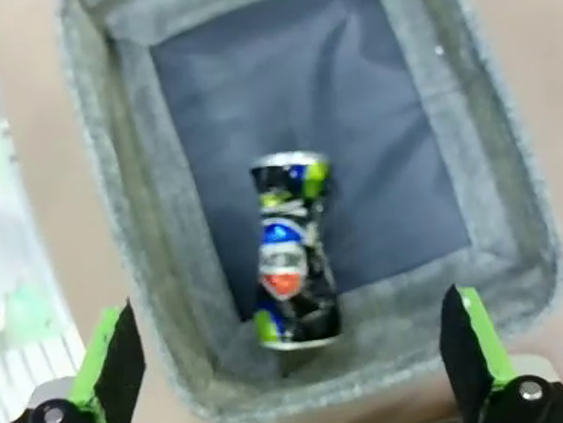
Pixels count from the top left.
Length of the straight line joining point 317,375 and the dark multicoloured can at 292,268?
~0.069 m.
What distance separates the dark multicoloured can at 292,268 from the camera?
~0.314 m.
please estimate depth for point 168,236
~0.365 m.
How far is point 461,47 from me, looking through this camera?
~0.299 m.
